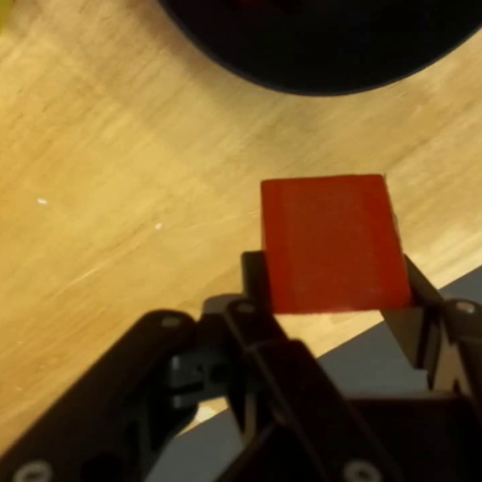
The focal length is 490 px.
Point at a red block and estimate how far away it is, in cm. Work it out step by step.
Position in the image: (333, 241)
Edges: (262, 248), (399, 240)
Apparent span = √((399 - 262)² + (248 - 240)²) = 137 px
True span ≈ 4.0 cm
Distance = focal length × true span / apparent span = 490 × 4.0 / 137 = 14.3 cm
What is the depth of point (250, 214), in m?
0.34
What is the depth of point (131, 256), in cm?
35.5
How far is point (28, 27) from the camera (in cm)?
24.9
